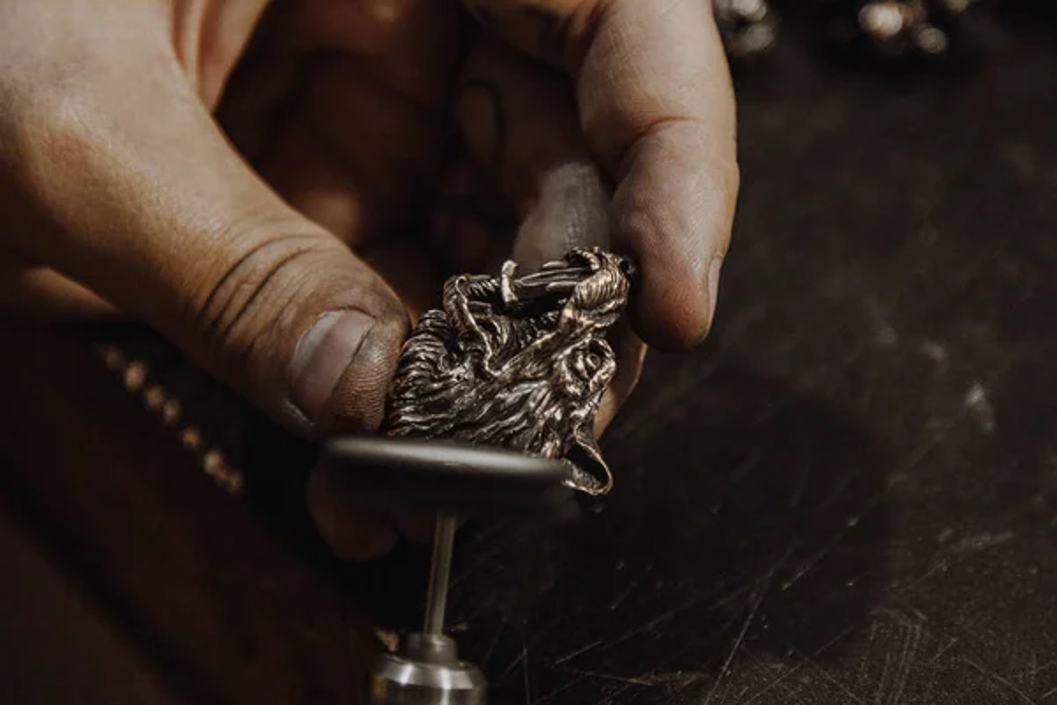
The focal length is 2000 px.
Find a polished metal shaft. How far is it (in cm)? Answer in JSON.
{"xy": [439, 575], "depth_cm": 25.6}
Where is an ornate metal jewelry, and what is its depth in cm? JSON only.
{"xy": [518, 362], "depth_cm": 26.4}
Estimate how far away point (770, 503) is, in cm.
33.5
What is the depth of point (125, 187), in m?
0.27
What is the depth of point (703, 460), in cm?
34.3
